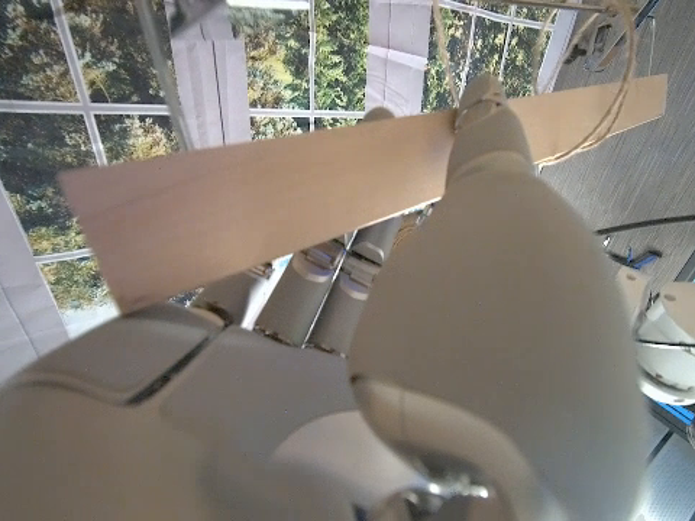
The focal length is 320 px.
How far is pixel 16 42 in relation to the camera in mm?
417

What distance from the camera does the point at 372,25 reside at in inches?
24.13

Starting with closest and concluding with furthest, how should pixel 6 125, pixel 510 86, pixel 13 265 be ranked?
pixel 6 125 < pixel 13 265 < pixel 510 86

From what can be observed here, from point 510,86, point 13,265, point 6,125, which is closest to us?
point 6,125

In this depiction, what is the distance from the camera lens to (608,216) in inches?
65.67

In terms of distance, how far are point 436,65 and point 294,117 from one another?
0.353 meters

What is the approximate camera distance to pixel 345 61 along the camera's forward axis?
2.005ft

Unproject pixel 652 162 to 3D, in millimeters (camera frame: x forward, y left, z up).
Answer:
(1483, -1461, 433)

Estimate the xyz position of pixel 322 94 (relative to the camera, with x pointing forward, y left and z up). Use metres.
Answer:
(0.614, 0.046, 0.286)

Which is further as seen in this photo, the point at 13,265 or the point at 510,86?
the point at 510,86

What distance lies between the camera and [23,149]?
0.458 metres

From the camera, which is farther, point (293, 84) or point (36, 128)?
point (293, 84)

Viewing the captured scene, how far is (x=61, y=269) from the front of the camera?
0.538 metres

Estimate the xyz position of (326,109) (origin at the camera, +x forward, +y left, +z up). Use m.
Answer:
(0.631, 0.039, 0.268)

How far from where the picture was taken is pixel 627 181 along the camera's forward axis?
1577 millimetres

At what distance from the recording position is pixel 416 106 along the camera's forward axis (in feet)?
2.402

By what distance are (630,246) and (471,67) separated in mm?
1500

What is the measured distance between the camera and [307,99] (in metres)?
0.605

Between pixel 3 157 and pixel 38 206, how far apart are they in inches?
2.60

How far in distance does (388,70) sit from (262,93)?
26.7 centimetres

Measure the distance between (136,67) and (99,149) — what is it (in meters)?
0.123

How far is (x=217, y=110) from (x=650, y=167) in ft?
6.335
